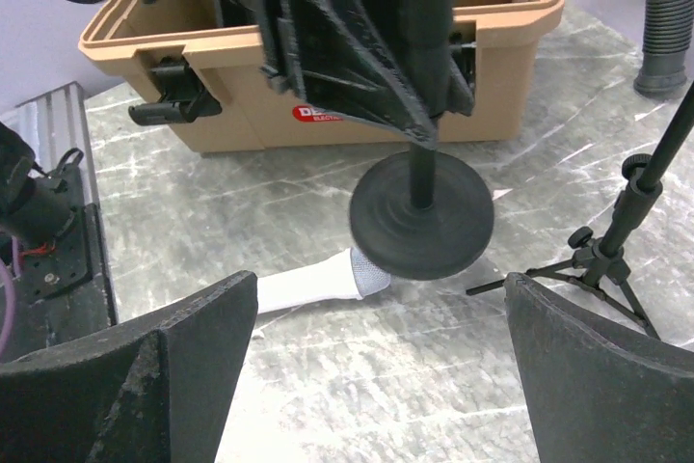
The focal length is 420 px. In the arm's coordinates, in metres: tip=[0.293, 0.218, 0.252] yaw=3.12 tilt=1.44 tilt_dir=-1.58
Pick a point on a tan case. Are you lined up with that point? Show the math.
Tan case: pixel (215, 47)
Where the gripper would land, going straight down: (426, 405)
Offset right in the image ≈ -0.163 m
Offset up in the image ≈ 0.266 m
Image right, in the arm's axes = (cos(yaw), sin(yaw)) = (cos(3.12), sin(3.12)) = (-1.000, 0.022)
Image up, in the arm's axes = (-sin(yaw), cos(yaw)) = (-0.022, -1.000)
Move = offset right * image right + offset up * image up = -0.163 * (-1.000, 0.022) + 0.266 * (-0.022, -1.000) = (0.157, -0.270) m
Target = tip + move = (0.293, 0.218) + (0.157, -0.270) = (0.450, -0.052) m
Length of the move = sqrt(0.157^2 + (-0.270)^2) = 0.312 m
Lined up (within 0.02 m)? 0.312 >= 0.02, so no
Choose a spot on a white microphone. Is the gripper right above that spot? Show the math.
White microphone: pixel (346, 277)
Where the gripper would land, going straight down: (426, 405)
Offset right in the image ≈ -0.065 m
Offset up in the image ≈ 0.102 m
Image right, in the arm's axes = (cos(yaw), sin(yaw)) = (cos(3.12), sin(3.12)) = (-1.000, 0.022)
Image up, in the arm's axes = (-sin(yaw), cos(yaw)) = (-0.022, -1.000)
Move = offset right * image right + offset up * image up = -0.065 * (-1.000, 0.022) + 0.102 * (-0.022, -1.000) = (0.063, -0.103) m
Target = tip + move = (0.293, 0.218) + (0.063, -0.103) = (0.356, 0.115) m
Length of the move = sqrt(0.063^2 + (-0.103)^2) = 0.121 m
Lined up (within 0.02 m)? 0.121 >= 0.02, so no
